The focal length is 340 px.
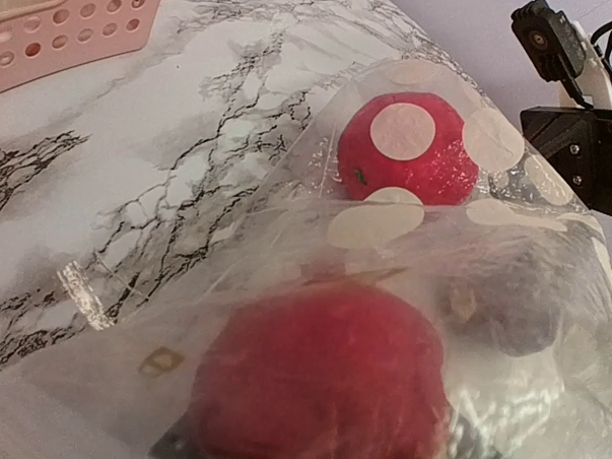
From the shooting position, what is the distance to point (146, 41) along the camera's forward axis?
0.174m

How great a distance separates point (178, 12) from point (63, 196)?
0.582ft

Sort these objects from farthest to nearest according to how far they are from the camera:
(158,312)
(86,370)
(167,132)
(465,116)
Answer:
1. (167,132)
2. (465,116)
3. (158,312)
4. (86,370)

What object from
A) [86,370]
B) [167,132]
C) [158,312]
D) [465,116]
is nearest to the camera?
[86,370]

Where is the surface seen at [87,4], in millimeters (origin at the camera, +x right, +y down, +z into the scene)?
(-107, -110, 119)

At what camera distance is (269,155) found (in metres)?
0.186

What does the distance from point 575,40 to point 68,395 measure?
316mm

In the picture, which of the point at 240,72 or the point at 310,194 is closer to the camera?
the point at 310,194

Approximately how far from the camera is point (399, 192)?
0.146 m

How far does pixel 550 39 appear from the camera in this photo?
0.152 m

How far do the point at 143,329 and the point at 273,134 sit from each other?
0.427 ft

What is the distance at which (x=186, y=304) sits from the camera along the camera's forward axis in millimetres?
123

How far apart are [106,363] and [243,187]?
103 mm

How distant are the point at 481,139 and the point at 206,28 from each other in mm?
204

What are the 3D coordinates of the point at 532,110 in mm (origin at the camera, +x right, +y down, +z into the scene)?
(166, -89, 204)

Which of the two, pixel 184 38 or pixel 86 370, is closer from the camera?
pixel 86 370

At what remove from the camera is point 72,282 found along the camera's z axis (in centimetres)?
10.9

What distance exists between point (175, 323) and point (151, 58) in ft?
0.530

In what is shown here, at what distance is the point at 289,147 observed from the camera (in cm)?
19.5

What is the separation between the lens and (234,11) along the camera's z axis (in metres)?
0.247

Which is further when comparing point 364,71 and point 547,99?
point 547,99

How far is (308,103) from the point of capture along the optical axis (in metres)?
0.226

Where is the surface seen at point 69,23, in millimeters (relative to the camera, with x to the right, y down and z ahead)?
(-118, -102, 121)
